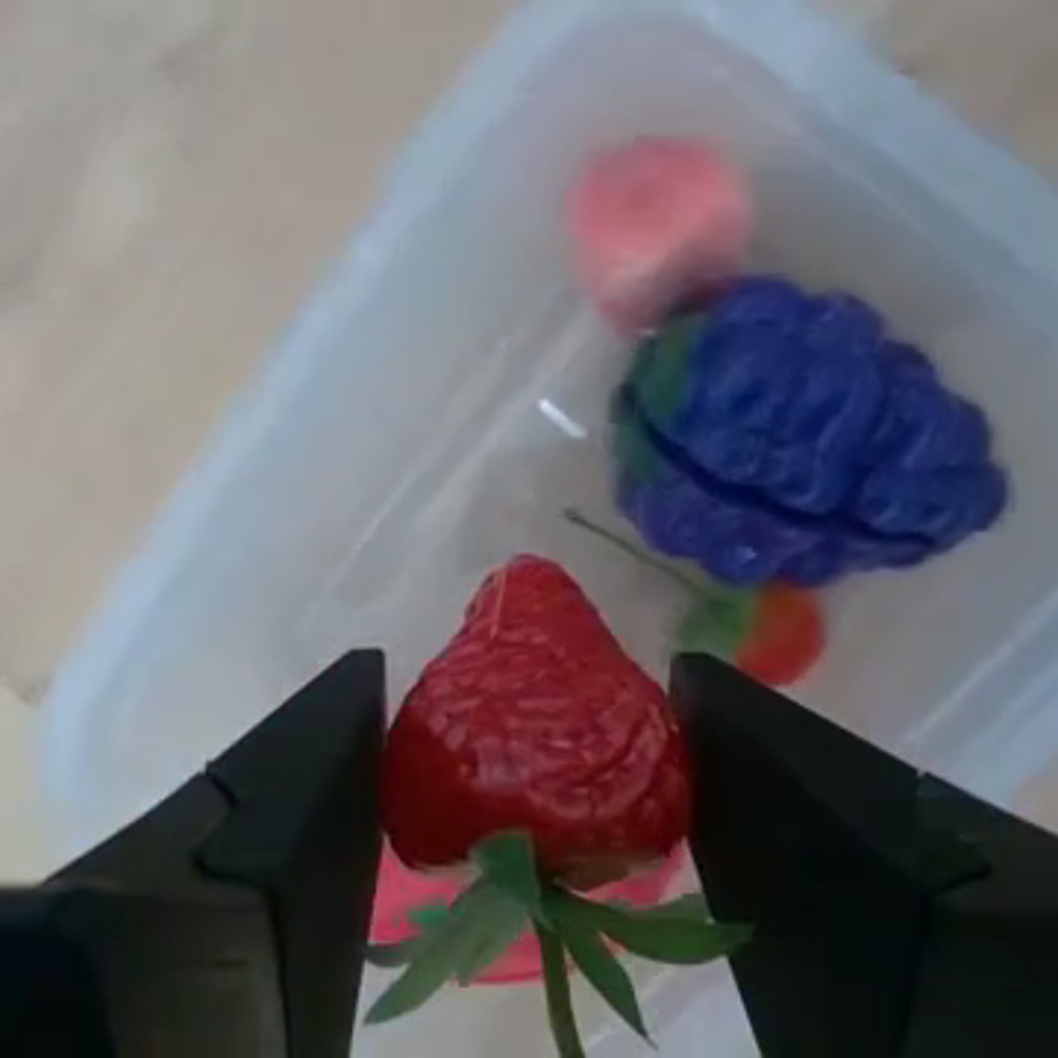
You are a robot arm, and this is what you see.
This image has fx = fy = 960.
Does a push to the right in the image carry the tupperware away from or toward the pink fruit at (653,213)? Toward.
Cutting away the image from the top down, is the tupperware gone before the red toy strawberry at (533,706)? Yes.
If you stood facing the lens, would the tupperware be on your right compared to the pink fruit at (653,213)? Yes.
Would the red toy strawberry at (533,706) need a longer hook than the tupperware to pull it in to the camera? No.
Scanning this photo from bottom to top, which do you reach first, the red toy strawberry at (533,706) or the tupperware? The red toy strawberry.
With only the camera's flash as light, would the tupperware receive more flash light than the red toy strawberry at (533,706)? No.
